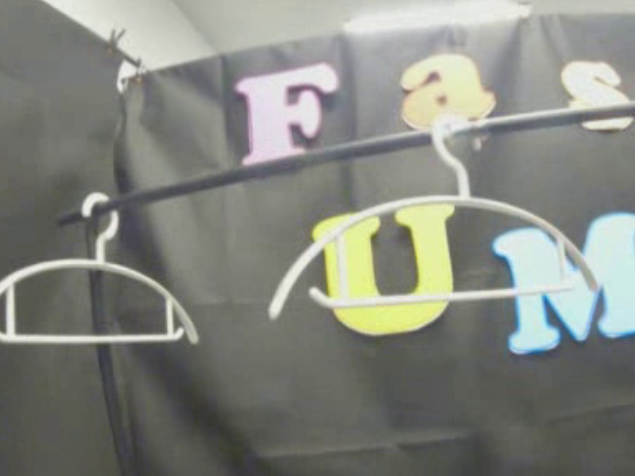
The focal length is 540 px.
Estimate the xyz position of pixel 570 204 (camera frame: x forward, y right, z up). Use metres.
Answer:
(1.126, 0.589, 0.095)

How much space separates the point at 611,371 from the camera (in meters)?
0.94

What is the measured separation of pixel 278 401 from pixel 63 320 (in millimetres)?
528

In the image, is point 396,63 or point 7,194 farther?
point 396,63

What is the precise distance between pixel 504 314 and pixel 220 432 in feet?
2.29

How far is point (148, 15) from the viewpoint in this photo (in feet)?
7.20

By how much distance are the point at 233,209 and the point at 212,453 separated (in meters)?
0.67

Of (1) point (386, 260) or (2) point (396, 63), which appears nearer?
(1) point (386, 260)

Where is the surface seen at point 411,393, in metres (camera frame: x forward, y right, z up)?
(1.047, 0.195, -0.370)

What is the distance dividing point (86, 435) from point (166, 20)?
225.9 cm

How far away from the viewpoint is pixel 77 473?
3.083 feet

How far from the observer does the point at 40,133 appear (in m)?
1.16

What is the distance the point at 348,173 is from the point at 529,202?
0.45 m

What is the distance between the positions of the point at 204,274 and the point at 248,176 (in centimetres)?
70.4

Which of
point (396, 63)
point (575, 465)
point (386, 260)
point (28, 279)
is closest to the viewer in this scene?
point (575, 465)

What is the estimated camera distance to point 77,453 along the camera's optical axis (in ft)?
3.18

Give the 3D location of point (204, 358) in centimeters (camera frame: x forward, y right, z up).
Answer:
(116.7, -26.5, -31.4)

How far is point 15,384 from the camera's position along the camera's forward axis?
889mm

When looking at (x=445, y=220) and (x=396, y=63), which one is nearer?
(x=445, y=220)

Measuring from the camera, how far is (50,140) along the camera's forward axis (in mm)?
1187

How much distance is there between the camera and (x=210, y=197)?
1331mm

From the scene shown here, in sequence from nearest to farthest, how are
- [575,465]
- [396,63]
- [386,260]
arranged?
[575,465] → [386,260] → [396,63]

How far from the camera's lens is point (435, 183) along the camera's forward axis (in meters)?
1.22
